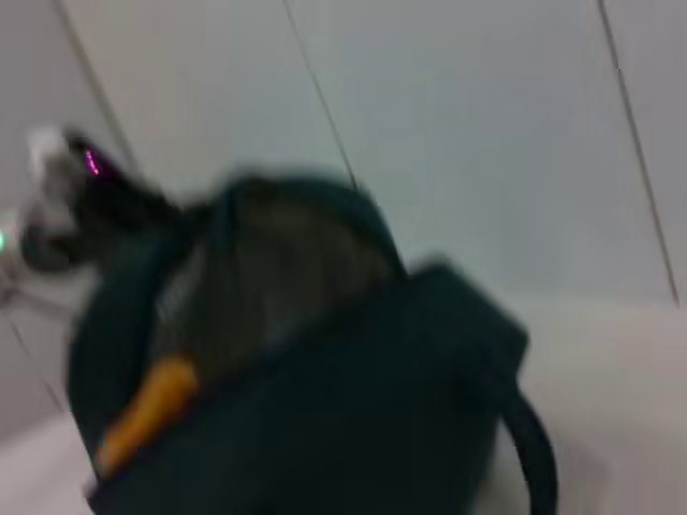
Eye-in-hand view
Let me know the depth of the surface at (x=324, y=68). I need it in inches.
27.8

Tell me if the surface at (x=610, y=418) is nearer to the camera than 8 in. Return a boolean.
false

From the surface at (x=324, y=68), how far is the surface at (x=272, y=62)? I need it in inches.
4.1

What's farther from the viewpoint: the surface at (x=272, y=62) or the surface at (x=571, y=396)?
surface at (x=272, y=62)

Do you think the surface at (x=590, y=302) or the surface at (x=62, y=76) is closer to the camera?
surface at (x=590, y=302)

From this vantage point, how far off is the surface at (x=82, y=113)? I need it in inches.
54.1

